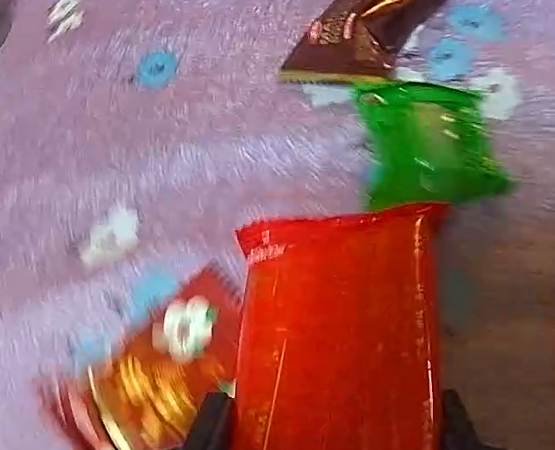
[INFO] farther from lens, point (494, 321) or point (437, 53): point (437, 53)
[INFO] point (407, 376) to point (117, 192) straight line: 5.8 inches
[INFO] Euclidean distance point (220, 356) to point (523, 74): 5.8 inches
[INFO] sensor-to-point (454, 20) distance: 8.1 inches
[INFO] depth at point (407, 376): 4.1 inches
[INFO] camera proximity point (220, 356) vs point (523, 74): point (220, 356)
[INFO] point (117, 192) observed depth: 8.3 inches
